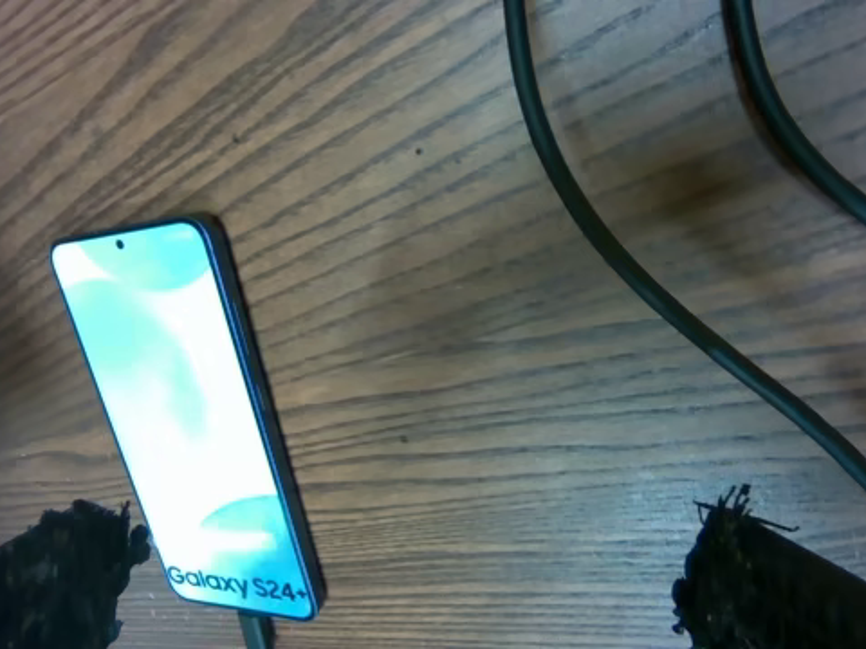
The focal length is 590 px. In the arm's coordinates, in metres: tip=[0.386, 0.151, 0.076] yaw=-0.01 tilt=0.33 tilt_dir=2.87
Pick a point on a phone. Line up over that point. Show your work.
Phone: at (145, 276)
Where the gripper would land: (511, 346)
Offset right in the picture ≈ -0.125 m
Offset up in the picture ≈ 0.012 m
Picture right, in the arm's axes = (cos(yaw), sin(yaw)) = (cos(-0.01), sin(-0.01)) = (1.000, -0.010)
Picture up, in the arm's axes = (-sin(yaw), cos(yaw)) = (0.010, 1.000)
Move = offset right × picture right + offset up × picture up = -0.125 × (1.000, -0.010) + 0.012 × (0.010, 1.000) = (-0.125, 0.013) m
Goal = tip + move = (0.386, 0.151) + (-0.125, 0.013) = (0.261, 0.164) m
Distance to move = √((-0.125)² + 0.013²) = 0.126 m
Already lined up (within 0.02 m)? 0.126 ≥ 0.02, so no
